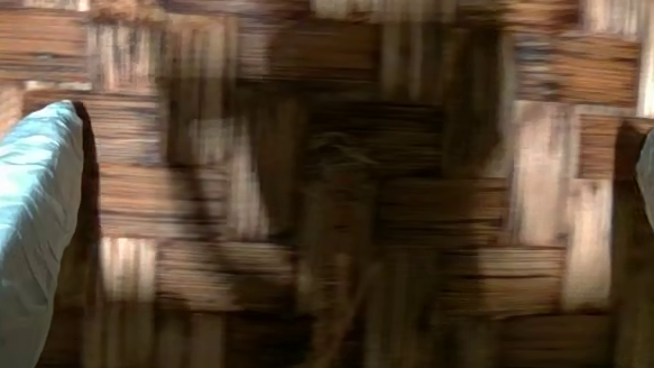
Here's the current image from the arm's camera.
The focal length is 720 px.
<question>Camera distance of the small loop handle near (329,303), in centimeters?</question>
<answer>13.0</answer>
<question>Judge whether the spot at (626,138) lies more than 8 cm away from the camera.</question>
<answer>Yes.</answer>
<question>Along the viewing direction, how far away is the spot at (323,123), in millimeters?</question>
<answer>127</answer>
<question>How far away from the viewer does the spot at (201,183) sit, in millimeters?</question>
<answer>127</answer>
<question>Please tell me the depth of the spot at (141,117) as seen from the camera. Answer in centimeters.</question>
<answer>12.5</answer>
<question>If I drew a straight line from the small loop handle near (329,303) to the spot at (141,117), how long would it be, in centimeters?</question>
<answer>4.6</answer>
